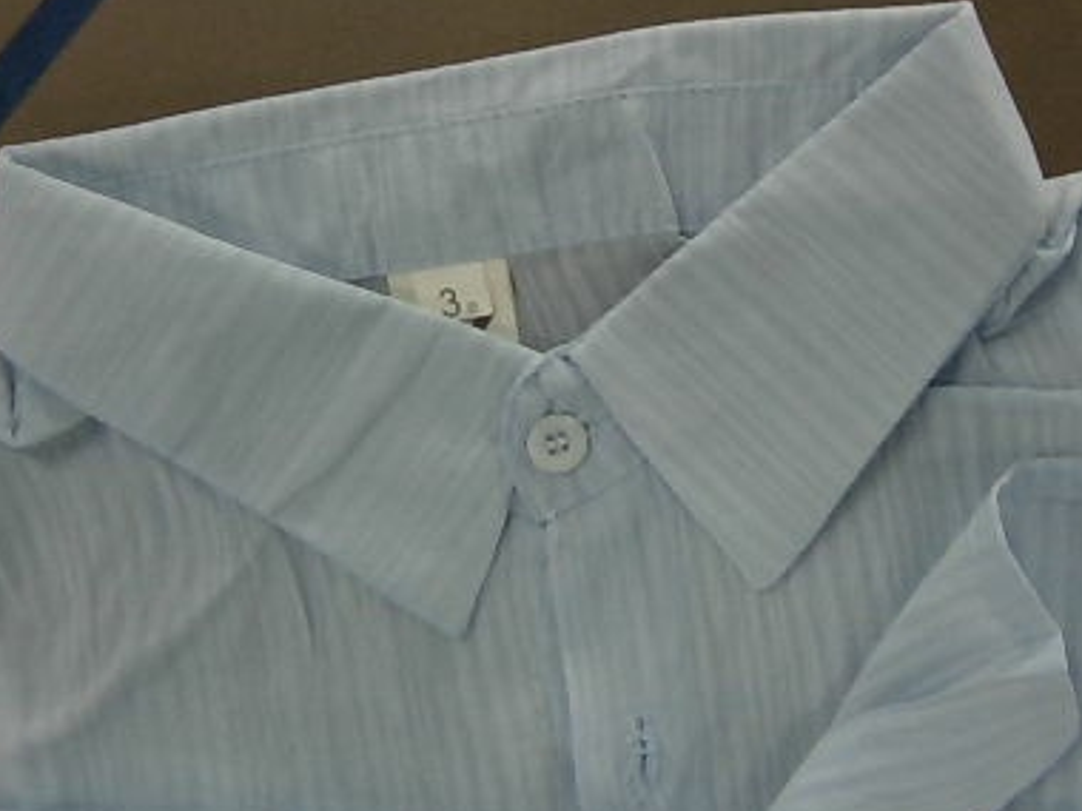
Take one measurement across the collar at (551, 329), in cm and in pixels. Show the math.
Actual size ≈ 19.7 cm
Opposite edges: (75, 405), (1026, 255)
Apparent size = √((1026 − 75)² + (405 − 255)²) = 963 px
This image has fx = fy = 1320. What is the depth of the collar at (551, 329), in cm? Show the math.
Distance = focal length × actual size ÷ apparent size = 1320 × 19.7 ÷ 963 = 27.0 cm
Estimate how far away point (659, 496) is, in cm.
27.1
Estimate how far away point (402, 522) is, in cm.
27.2
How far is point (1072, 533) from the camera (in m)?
0.269
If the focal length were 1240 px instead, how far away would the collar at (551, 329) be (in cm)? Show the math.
Distance = focal length × actual size ÷ apparent size = 1240 × 19.7 ÷ 963 = 25.4 cm
